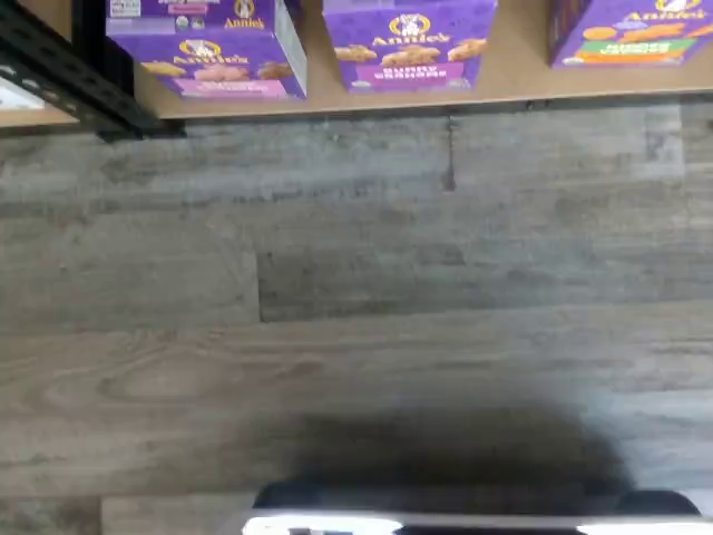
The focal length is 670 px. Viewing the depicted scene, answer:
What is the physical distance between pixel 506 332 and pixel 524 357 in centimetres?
3.4

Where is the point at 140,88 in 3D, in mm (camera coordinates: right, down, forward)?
(-249, -211, 748)

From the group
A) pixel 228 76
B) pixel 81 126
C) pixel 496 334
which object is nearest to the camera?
pixel 228 76

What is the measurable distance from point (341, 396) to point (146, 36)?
43.6 cm

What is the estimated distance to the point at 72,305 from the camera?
817mm

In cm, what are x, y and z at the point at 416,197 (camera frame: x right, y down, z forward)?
(5.9, -9.7, 79.4)

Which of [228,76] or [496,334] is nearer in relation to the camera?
[228,76]

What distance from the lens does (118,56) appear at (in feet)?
2.320

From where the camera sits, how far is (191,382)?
2.630 ft

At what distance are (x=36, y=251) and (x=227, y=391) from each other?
0.958 feet

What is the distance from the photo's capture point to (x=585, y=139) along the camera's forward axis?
0.786 meters

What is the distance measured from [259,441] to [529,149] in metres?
0.467

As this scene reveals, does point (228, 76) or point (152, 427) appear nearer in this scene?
point (228, 76)

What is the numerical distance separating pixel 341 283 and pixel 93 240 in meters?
0.308

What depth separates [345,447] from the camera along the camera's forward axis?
0.783 meters

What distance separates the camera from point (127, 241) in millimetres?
817

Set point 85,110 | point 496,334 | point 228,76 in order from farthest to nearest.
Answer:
point 496,334 > point 85,110 > point 228,76

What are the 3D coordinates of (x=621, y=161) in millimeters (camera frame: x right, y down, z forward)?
(295, -137, 782)

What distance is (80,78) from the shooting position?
2.013 ft

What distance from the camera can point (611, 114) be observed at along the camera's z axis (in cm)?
78.7

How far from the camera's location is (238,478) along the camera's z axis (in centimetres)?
79.1

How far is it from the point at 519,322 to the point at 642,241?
0.168 meters

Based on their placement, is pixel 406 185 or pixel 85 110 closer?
pixel 85 110
